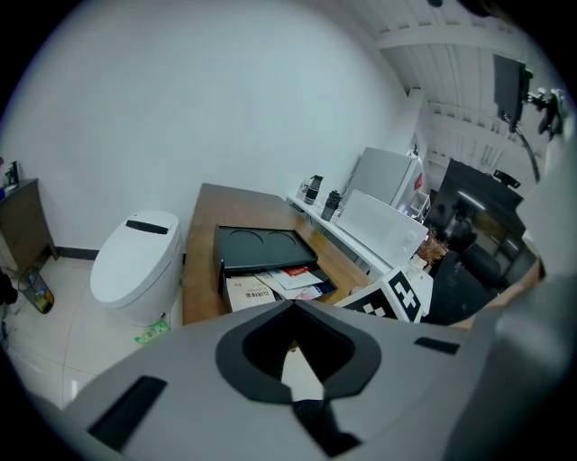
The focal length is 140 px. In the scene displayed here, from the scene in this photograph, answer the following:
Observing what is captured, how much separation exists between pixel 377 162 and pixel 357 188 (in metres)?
0.310

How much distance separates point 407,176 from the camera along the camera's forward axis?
84.9 cm

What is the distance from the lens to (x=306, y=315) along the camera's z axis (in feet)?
0.270

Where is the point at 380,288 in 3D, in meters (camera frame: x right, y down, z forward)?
(0.083, 0.053, 0.109)

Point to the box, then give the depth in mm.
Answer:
(262, 244), 330 mm

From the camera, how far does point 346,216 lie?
0.768m

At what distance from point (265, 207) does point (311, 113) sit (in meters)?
0.827

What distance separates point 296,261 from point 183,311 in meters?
0.252

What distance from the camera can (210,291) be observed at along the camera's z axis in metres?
0.243

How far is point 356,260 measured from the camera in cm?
122.6

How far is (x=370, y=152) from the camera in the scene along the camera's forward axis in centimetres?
108.3

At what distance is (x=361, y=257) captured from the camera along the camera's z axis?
61.3 centimetres

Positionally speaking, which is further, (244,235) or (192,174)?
(192,174)

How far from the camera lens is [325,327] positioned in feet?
0.210

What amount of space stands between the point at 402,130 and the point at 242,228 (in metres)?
2.239

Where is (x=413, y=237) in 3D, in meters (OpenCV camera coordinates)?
(0.539, 0.024, 0.480)

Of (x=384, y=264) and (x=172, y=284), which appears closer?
(x=384, y=264)
